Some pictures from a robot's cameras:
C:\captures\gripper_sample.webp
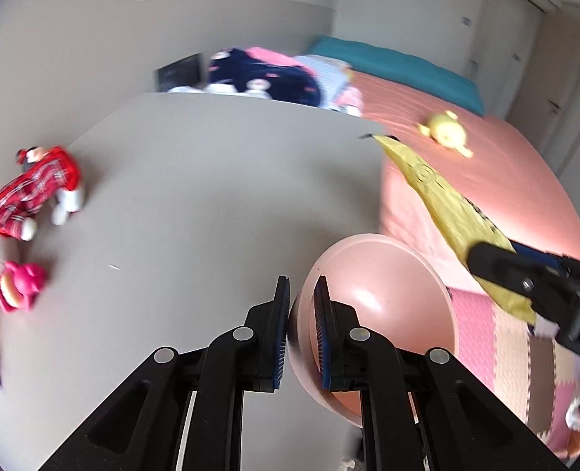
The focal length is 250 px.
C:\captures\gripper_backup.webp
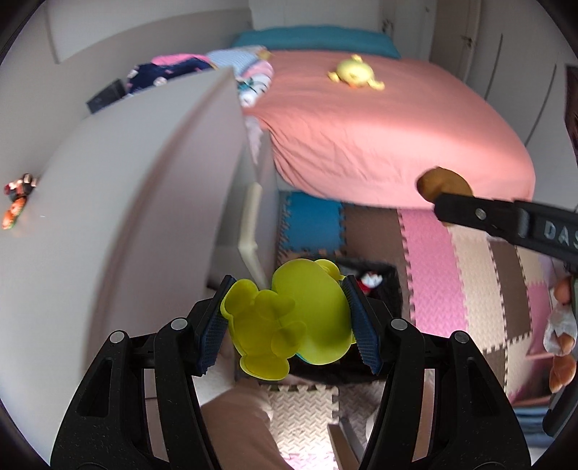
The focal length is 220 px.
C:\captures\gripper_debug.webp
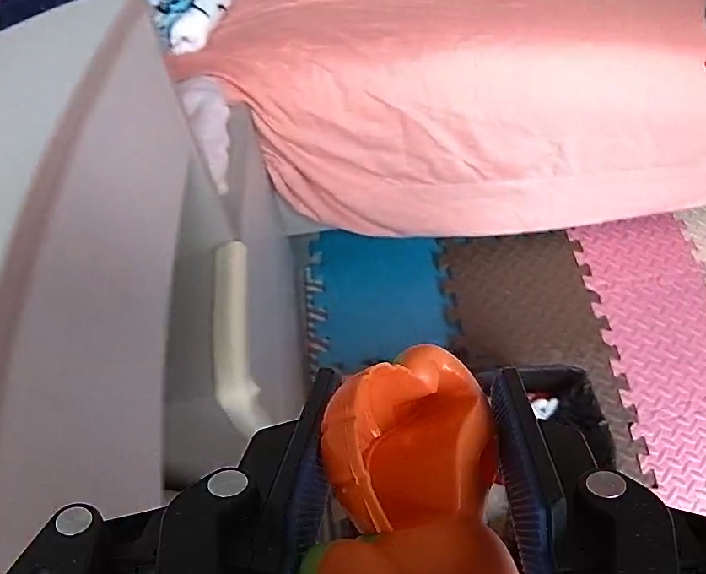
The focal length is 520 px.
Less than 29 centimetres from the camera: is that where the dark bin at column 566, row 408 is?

no

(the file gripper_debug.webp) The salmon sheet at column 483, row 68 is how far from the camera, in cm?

70.6 centimetres

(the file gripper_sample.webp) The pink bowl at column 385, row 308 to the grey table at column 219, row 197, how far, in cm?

16.5 centimetres

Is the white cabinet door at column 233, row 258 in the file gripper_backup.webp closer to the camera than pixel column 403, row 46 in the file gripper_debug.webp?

yes

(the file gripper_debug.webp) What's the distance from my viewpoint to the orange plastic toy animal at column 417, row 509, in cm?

8.5 centimetres

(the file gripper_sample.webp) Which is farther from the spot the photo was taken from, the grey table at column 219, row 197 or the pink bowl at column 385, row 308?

the grey table

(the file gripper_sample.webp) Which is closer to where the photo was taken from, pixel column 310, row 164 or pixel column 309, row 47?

pixel column 310, row 164

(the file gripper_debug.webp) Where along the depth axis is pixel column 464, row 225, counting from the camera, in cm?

93.9 centimetres

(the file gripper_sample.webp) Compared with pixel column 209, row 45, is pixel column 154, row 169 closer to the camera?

yes

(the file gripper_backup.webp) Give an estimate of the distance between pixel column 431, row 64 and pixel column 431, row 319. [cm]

216.3 centimetres

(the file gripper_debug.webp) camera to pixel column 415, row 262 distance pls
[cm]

102.3 centimetres

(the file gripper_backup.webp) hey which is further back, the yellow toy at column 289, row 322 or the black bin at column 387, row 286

the black bin

